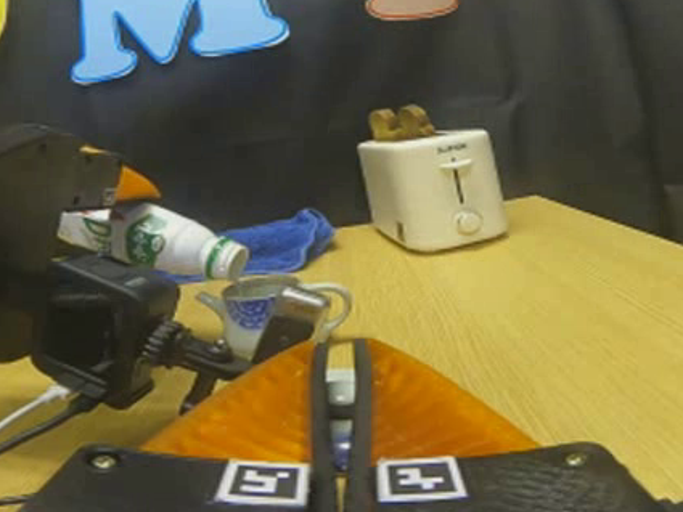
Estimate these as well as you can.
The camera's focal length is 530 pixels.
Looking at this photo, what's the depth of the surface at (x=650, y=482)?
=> 16.5 cm
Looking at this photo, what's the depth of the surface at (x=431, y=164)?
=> 54.5 cm
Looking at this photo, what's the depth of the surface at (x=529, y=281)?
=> 44.1 cm
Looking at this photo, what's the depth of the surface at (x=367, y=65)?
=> 72.8 cm
